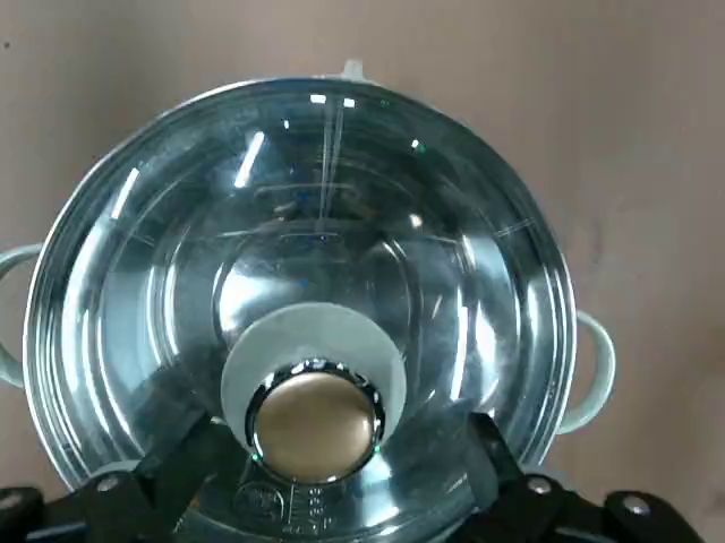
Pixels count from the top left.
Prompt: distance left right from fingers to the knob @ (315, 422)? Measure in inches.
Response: Left: 0.2 inches.

